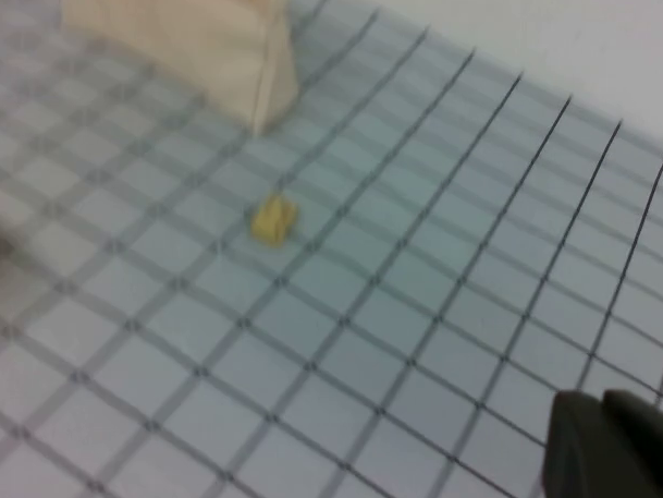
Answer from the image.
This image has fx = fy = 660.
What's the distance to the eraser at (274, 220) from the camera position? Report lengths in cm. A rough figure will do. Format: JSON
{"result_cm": 42}
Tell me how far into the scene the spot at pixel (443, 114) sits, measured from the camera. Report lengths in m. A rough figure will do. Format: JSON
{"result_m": 0.54}
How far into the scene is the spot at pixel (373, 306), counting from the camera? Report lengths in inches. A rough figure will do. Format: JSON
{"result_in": 16}
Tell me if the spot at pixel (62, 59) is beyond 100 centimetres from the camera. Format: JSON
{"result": false}
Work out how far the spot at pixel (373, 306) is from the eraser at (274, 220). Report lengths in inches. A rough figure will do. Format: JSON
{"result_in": 3}
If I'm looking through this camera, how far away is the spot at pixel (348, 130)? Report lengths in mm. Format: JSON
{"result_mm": 505}
